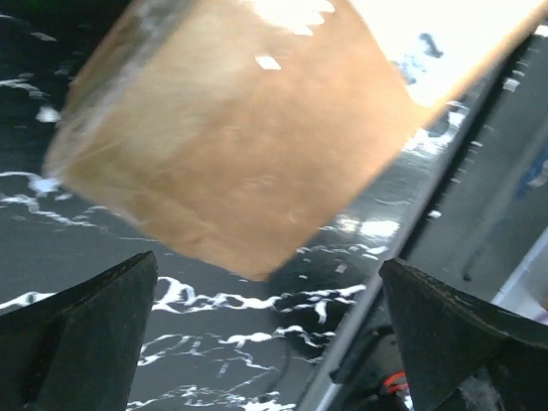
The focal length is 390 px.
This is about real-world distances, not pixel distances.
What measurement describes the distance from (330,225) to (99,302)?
0.151 m

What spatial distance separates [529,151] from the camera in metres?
0.242

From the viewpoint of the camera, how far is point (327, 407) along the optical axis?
0.348m

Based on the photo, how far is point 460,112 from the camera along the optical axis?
212 millimetres

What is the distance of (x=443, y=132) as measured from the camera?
215 mm

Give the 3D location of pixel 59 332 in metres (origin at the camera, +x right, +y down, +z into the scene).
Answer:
(-0.045, 0.026, 0.080)

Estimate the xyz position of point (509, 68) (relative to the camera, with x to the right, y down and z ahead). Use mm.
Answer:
(126, -73, 206)

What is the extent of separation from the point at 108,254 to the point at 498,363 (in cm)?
17.2

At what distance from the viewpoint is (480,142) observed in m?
0.227

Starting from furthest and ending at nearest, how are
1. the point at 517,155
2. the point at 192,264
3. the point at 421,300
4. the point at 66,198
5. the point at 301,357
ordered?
the point at 301,357 → the point at 517,155 → the point at 192,264 → the point at 66,198 → the point at 421,300

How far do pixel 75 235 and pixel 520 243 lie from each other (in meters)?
0.306

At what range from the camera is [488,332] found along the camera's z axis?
0.077 meters

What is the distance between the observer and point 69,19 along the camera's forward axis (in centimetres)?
13.5

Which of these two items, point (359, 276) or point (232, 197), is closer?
point (232, 197)

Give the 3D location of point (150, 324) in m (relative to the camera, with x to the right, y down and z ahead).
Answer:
(-0.073, 0.070, 0.226)

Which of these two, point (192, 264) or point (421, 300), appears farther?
point (192, 264)

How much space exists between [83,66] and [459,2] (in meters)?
0.126

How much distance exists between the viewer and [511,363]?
6.9cm

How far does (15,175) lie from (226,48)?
123 mm

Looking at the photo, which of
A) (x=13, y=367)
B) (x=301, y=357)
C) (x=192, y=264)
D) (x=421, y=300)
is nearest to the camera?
(x=13, y=367)

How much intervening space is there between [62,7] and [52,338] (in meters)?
0.112

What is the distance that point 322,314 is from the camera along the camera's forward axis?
272mm

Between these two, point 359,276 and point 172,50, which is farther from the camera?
point 359,276
